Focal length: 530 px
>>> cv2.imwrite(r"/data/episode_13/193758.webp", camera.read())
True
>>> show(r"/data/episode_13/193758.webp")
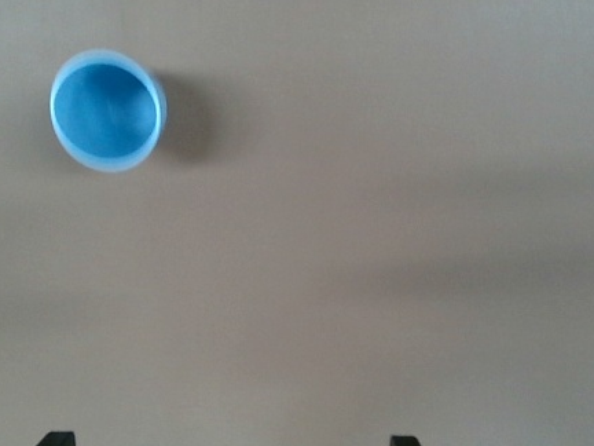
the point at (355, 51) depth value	47.4 cm.
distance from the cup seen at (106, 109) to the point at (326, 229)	22.9 cm.
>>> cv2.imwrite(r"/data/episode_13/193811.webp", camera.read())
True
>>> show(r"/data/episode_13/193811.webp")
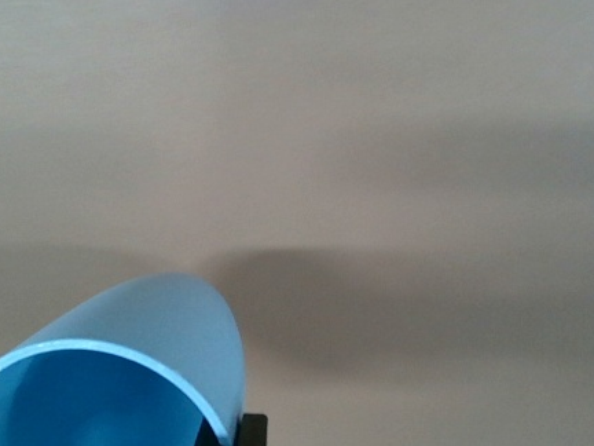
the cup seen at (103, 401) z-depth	19.9 cm.
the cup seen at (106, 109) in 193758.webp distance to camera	47.0 cm.
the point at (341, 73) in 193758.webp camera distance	47.8 cm.
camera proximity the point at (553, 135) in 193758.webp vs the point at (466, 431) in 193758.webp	The point at (553, 135) in 193758.webp.
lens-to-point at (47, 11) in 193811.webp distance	24.7 cm.
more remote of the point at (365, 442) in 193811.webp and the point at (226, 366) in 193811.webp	The point at (365, 442) in 193811.webp.
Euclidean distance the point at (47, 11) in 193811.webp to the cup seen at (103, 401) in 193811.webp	17.9 cm.
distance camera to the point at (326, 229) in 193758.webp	51.6 cm.
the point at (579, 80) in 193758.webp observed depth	49.1 cm.
